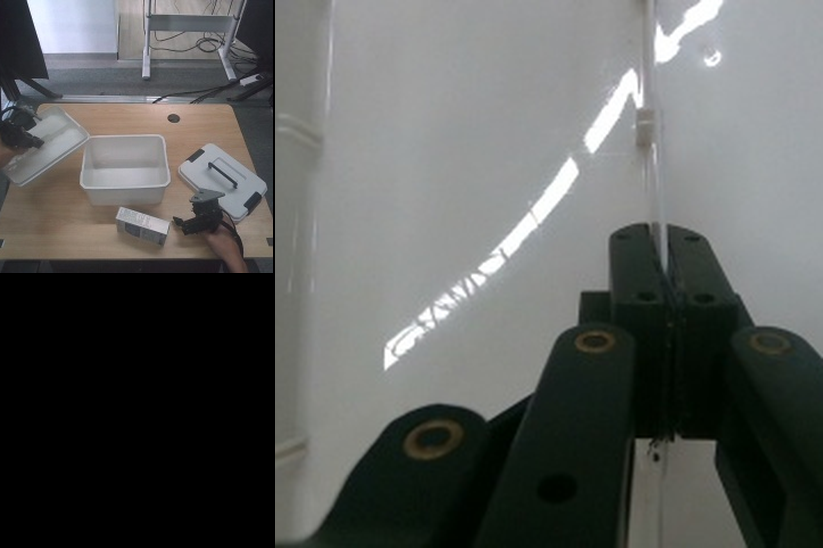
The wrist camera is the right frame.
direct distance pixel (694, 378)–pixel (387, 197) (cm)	14.2
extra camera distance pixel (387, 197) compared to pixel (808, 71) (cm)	2.9
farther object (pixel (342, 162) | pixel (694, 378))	pixel (342, 162)
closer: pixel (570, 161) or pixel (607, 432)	pixel (607, 432)
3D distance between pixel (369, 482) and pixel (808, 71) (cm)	17.7
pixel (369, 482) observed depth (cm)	5.7
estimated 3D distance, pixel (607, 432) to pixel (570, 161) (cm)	13.1
